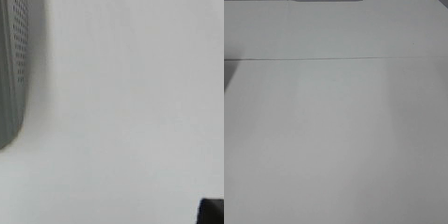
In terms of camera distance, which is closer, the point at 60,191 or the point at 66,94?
the point at 60,191

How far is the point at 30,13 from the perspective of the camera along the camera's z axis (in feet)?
1.859

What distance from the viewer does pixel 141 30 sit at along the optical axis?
0.557 metres

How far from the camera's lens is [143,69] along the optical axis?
0.514 meters

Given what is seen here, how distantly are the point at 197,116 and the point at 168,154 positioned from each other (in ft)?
0.189

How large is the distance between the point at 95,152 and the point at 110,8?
221 mm

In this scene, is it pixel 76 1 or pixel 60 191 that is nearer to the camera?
pixel 60 191

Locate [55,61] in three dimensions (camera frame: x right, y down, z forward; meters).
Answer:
(-0.063, -0.056, 0.514)

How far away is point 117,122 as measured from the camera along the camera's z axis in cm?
46.4

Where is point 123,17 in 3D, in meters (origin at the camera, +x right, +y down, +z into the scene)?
(0.014, -0.116, 0.571)

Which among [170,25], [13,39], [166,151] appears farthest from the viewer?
[170,25]

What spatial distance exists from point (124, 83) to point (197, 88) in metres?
0.076

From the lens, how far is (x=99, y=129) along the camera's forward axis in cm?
45.6

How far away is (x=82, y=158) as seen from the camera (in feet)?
1.418

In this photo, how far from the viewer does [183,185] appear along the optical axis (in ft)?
1.383

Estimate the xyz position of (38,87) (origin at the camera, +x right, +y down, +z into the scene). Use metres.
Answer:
(-0.078, -0.025, 0.486)

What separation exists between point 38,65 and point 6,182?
15.1 cm

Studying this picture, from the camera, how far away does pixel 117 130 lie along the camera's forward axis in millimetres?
456

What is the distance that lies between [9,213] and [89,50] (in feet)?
0.716

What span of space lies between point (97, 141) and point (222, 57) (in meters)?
0.185

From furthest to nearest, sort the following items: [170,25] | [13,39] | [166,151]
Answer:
[170,25] > [166,151] > [13,39]

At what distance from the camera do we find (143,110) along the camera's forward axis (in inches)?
18.74

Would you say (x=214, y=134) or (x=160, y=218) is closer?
(x=160, y=218)
